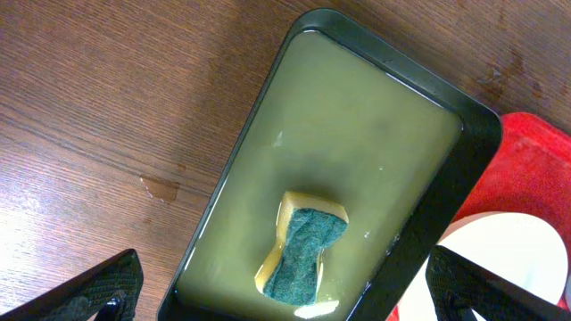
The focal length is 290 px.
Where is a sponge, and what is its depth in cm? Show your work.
Pixel: (312, 218)
Edges: (283, 302), (319, 198)
Size in pixels = √((319 - 283)² + (302 - 198)²) = 110 px
Real size ≈ 9.4 cm
Distance from the camera = focal length × real size / size in pixels = 290 × 9.4 / 110 = 24.8 cm
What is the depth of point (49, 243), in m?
0.233
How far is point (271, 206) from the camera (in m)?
0.251
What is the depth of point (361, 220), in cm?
26.9
